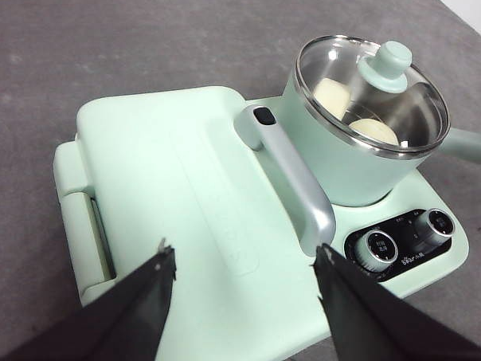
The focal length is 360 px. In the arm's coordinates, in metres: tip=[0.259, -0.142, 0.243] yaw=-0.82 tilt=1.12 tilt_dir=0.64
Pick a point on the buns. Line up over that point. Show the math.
Buns: at (334, 96)
Spot straight below the gripper: (201, 353)
Gap right in the picture ~ 0.107 m
Gap up in the picture ~ 0.228 m
Picture right, in the arm's axes = (cos(yaw), sin(yaw)) = (cos(-0.82), sin(-0.82)) = (0.682, -0.731)
Picture up, in the arm's axes = (-sin(yaw), cos(yaw)) = (0.731, 0.682)
Move = gap right * picture right + gap up * picture up = 0.107 * (0.682, -0.731) + 0.228 * (0.731, 0.682) = (0.240, 0.077) m
New position = tip + move = (0.259, -0.142) + (0.240, 0.077) = (0.499, -0.065) m
Distance to move = sqrt(0.240**2 + 0.077**2) = 0.252 m
Lined up to begin with (within 0.02 m)? 0.252 >= 0.02, so no
